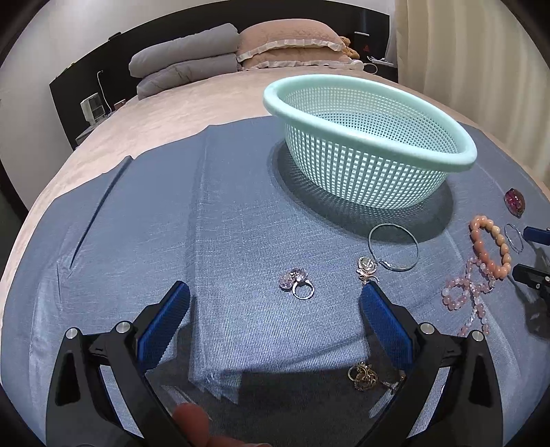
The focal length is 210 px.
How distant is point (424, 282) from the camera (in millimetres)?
122

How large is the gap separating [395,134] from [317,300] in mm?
240

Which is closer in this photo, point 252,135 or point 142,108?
point 252,135

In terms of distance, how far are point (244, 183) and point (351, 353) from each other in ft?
0.548

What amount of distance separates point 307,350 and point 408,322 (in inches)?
2.34

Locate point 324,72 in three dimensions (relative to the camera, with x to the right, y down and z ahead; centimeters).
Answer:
(22.4, -68.1, 75.5)

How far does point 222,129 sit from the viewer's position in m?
0.282

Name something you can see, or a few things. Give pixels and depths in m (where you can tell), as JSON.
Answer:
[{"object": "curtain", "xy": [481, 69]}, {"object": "stone ring", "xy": [297, 284]}, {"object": "gold earring", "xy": [363, 375], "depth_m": 0.089}, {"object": "mint green mesh basket", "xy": [371, 148]}, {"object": "charm", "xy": [366, 264], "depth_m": 0.135}, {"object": "beige bed", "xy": [189, 103], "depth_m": 0.486}]

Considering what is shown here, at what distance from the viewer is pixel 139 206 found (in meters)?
0.194

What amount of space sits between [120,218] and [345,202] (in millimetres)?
228

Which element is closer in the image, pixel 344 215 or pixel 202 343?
pixel 202 343

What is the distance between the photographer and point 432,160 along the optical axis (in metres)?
0.093

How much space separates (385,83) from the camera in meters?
0.665

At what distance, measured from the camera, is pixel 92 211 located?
0.200 metres

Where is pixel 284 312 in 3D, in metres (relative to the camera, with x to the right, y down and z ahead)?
(0.006, 0.052, 0.120)

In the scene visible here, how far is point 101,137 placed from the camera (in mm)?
477

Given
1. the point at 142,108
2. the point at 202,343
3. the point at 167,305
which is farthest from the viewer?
the point at 142,108

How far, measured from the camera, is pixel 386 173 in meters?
0.122
